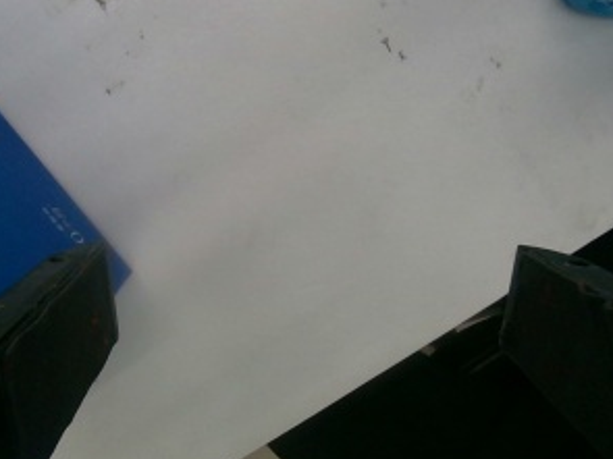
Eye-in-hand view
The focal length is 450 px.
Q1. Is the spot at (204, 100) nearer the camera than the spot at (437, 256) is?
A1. yep

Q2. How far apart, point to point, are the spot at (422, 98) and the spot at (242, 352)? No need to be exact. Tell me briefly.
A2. Close to 19cm.

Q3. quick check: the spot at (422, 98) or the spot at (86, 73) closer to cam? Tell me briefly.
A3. Looks like the spot at (86, 73).

